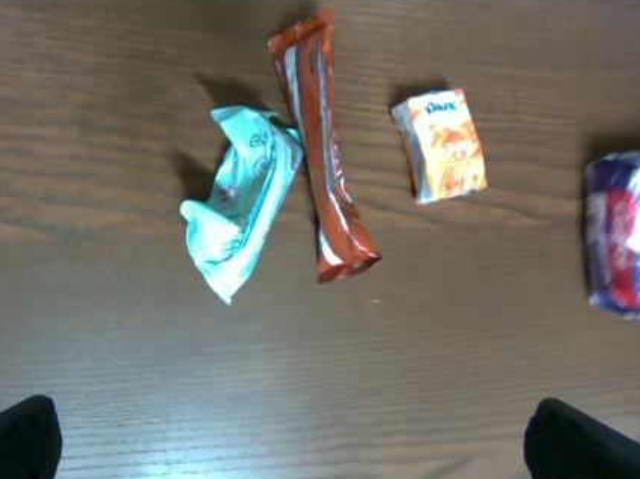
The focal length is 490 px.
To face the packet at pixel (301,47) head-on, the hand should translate 0.8 centimetres right and 5.3 centimetres up.
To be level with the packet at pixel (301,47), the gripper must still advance 27.0 centimetres.
